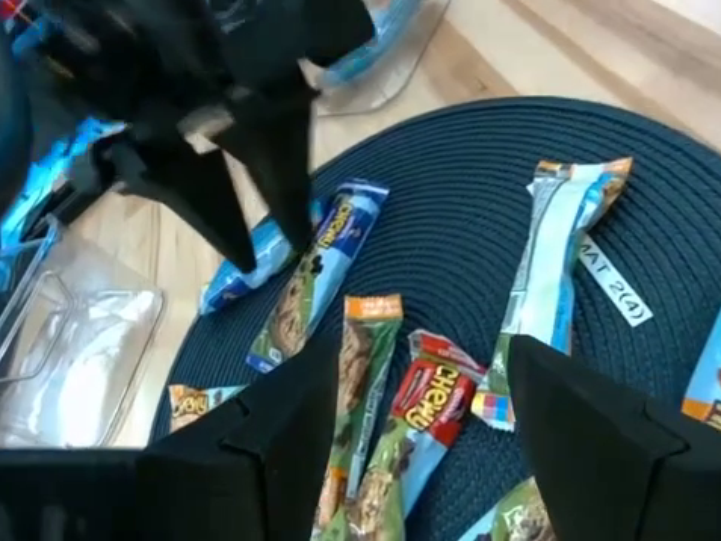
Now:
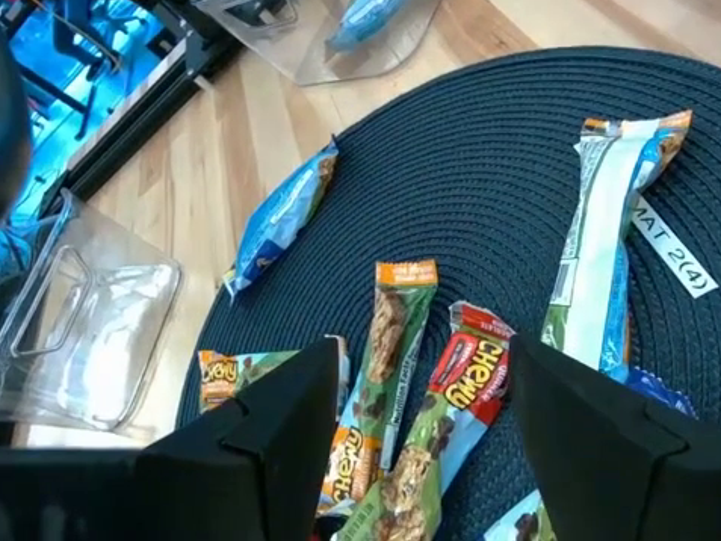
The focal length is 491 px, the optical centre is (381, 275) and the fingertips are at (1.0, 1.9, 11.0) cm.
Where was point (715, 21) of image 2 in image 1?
[683, 79]
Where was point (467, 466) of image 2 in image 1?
[428, 490]
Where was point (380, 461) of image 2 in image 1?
[346, 491]
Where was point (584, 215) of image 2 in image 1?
[532, 250]
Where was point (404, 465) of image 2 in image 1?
[368, 487]
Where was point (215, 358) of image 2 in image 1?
[186, 393]
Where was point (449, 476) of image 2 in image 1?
[411, 499]
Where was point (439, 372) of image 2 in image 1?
[400, 397]
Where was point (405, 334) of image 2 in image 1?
[372, 366]
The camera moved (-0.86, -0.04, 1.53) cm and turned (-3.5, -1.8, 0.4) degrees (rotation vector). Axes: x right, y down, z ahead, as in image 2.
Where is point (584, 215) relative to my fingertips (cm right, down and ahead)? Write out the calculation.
In image 1: (532, 250)
Lens distortion: small
Corrected for the turn = (532, 250) rotated by (3.5, 1.8, -0.4) degrees = (550, 218)
Parallax in x = 550 − 584 = -34 px
Pixels from centre = 550 − 381 = 169 px
Depth = (focal length × move right − pixels from centre × move ahead) ÷ parallax = (491 × (-0.86) − 169 × 1.53) ÷ (-34) = (-422.26 − 258.57) ÷ (-34) = -680.83 ÷ (-34) = 20.0 cm
Right of the camera = (x − centre x) × depth ÷ focal length = (584 − 381) × 20.0 ÷ 491 = 8.3 cm
Down from the camera = (y − centre y) × depth ÷ focal length = (215 − 275) × 20.0 ÷ 491 = -2.4 cm
Offset = (right, down, depth) − fingertips = (8.3, -2.4, 20.0) − (1.0, 1.9, 11.0) = (7.3, -4.3, 9.0) cm
Would the fingertips close on that exact spot? no
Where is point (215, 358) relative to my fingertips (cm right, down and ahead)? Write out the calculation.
In image 1: (186, 393)
Lens distortion: small
Corrected for the turn = (186, 393) rotated by (3.5, 1.8, -0.4) degrees = (207, 362)
Parallax in x = 207 − 215 = -8 px, too small to triangulate
Depth by eye ≈ 31.0 cm
Right of the camera = (x − centre x) × depth ÷ focal length = (215 − 381) × 31.0 ÷ 491 = -10.5 cm
Down from the camera = (y − centre y) × depth ÷ focal length = (358 − 275) × 31.0 ÷ 491 = 5.2 cm
Offset = (right, down, depth) − fingertips = (-10.5, 5.2, 31.0) − (1.0, 1.9, 11.0) = (-11.5, 3.3, 20.0) cm
Would the fingertips close on that exact spot? no
